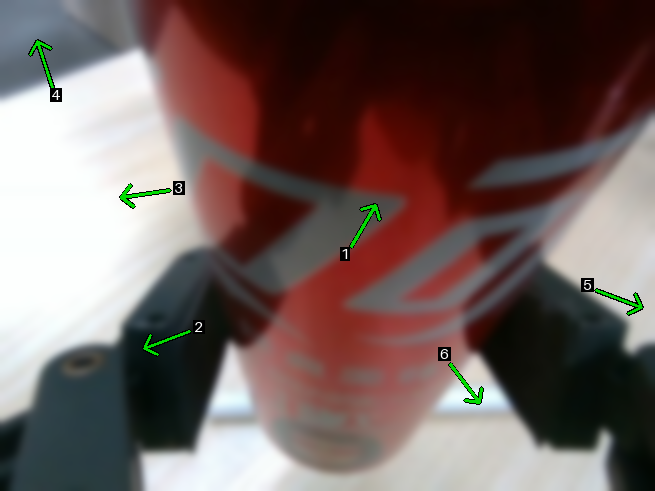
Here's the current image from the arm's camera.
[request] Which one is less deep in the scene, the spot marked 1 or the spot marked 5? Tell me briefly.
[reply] The spot marked 1 is in front.
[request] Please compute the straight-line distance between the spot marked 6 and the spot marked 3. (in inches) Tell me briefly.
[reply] Close to 10.2 inches.
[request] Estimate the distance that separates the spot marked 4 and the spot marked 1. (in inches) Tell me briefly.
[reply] Best guess: 81.5 inches.
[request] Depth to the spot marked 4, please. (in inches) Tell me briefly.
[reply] I'd say 64.1 inches.
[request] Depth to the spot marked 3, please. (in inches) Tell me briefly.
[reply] That's 11.9 inches.
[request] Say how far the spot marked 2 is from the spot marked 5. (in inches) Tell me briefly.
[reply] I get 11.9 inches.
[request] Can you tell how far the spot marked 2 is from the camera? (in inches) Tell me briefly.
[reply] Close to 2.7 inches.
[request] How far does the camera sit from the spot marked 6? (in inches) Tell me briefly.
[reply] Looks like 9.0 inches.
